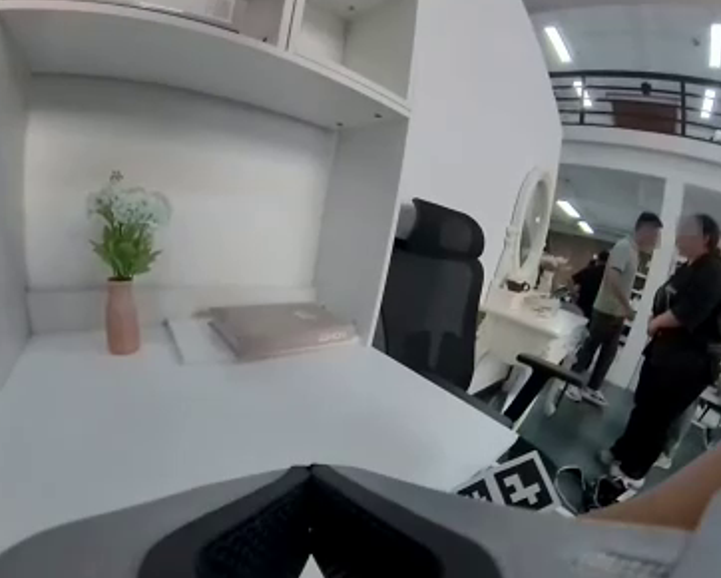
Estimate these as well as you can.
Between the flat book located at column 273, row 331 and the pink vase located at column 122, row 311, the nearer to the camera turns out to be the pink vase.
Of the point at column 552, row 178 and the point at column 461, row 262, the more distant from the viewpoint is the point at column 552, row 178.
The range from the camera to the point at column 359, row 403 is 44.0 cm.
The camera sees the point at column 482, row 84 at a depth of 112.9 cm.
